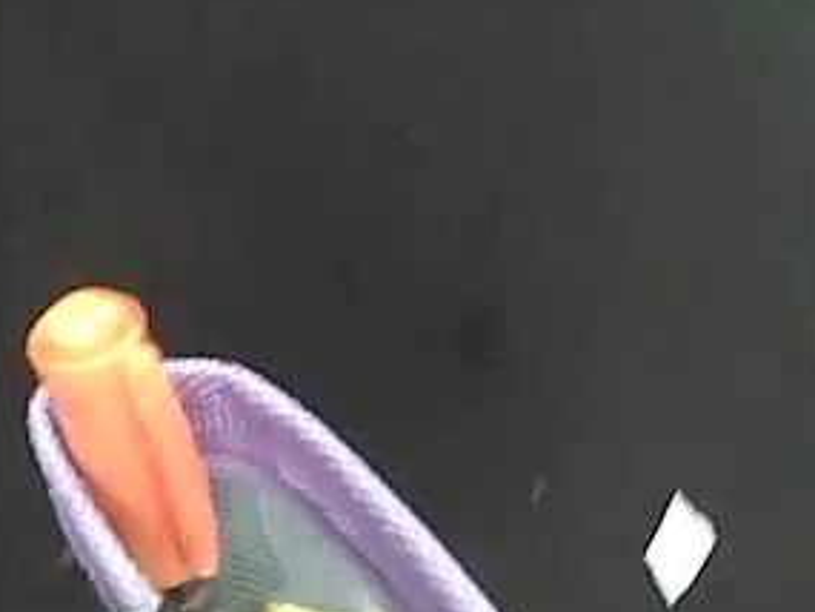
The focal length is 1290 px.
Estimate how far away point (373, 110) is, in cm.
35.5
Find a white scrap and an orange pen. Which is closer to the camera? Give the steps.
White scrap: at (682, 547), depth: about 39.9 cm
Orange pen: at (141, 461), depth: about 15.9 cm
Depths: 15.9 < 39.9
Closer: orange pen
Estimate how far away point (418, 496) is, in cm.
35.4
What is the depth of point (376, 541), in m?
0.181
